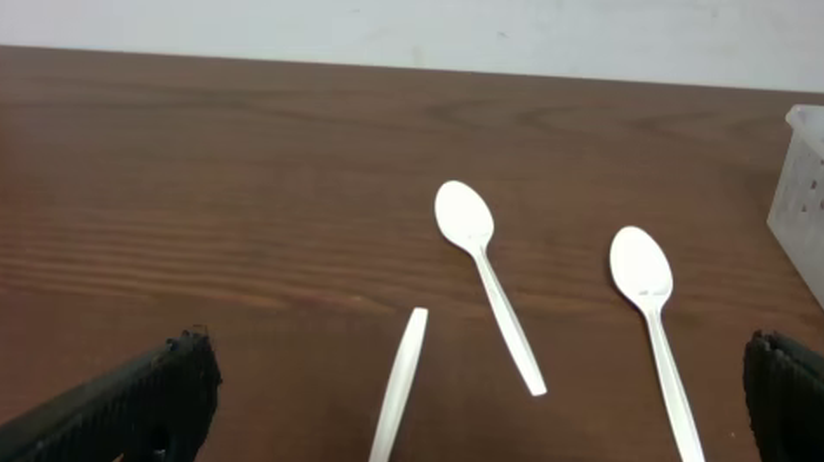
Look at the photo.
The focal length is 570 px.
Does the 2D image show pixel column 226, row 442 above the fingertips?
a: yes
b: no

b

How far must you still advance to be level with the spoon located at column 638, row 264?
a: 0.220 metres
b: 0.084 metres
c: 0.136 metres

a

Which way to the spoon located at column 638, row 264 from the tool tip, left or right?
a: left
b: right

b

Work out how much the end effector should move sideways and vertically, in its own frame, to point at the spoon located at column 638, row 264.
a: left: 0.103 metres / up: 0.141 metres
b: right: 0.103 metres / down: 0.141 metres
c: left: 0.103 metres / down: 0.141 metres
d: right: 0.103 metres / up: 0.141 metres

b

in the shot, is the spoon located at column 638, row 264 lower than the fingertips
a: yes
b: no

b

